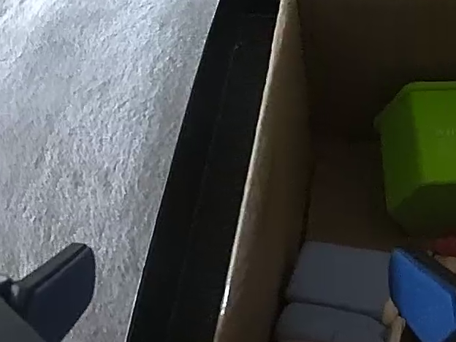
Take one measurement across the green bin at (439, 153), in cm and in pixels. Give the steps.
Actual size ≈ 6.1 cm
Opposite edges: (426, 81), (451, 230)
Size in the image = √((451 − 426)² + (230 − 81)²) = 151 px
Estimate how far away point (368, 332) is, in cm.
15.9
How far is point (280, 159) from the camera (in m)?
0.177
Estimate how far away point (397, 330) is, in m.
0.157
